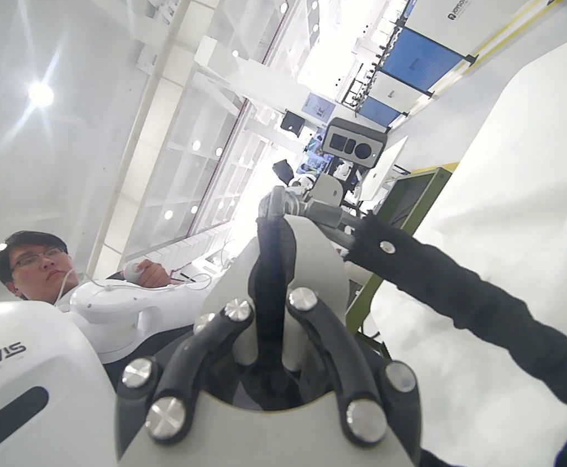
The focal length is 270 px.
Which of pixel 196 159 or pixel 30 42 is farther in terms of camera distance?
pixel 196 159

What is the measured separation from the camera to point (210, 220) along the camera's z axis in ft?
22.452

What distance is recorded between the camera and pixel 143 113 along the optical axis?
4.694 m

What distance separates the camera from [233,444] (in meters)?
0.052

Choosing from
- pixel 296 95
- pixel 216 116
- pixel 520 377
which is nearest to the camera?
pixel 520 377

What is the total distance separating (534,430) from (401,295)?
0.319 meters

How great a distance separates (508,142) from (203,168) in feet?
21.953

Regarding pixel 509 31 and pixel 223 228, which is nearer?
pixel 509 31

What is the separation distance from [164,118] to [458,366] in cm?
563.4

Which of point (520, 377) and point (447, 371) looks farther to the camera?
point (447, 371)

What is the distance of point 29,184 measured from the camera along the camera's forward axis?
349.0 cm

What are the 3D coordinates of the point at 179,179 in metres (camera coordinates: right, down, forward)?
(-2.386, -1.248, 5.988)

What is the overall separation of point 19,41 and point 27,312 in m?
4.294

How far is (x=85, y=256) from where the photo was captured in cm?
495.9

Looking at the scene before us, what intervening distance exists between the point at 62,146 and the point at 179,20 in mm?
2920

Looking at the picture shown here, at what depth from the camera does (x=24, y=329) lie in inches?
10.01

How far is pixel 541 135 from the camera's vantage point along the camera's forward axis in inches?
14.79

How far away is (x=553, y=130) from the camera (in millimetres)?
356

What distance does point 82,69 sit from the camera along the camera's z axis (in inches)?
139.59

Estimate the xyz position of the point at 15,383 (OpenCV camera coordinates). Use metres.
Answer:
(-0.243, 0.136, 0.207)

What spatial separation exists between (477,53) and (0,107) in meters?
5.854

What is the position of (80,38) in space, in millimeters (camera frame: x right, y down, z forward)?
(-2734, -2659, 3306)

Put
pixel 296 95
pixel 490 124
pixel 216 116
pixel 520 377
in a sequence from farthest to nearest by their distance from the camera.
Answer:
pixel 216 116 → pixel 296 95 → pixel 490 124 → pixel 520 377
